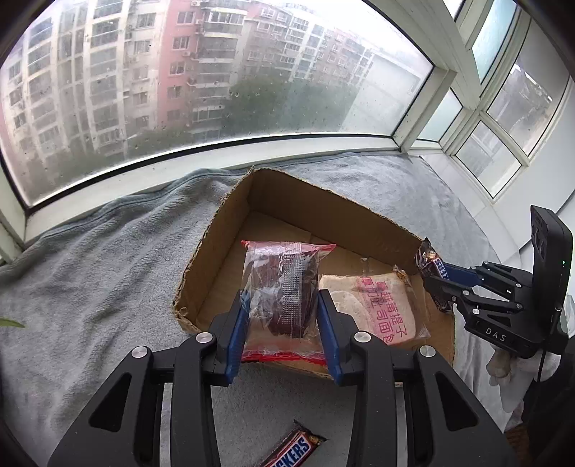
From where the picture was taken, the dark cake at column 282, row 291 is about 10.5 cm away.
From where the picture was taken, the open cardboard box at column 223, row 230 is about 18.4 cm away.
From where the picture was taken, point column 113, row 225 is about 18.8 cm away.
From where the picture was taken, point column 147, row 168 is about 22.8 cm away.
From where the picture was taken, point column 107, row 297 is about 14.9 cm away.
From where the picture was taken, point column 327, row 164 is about 37.5 cm away.
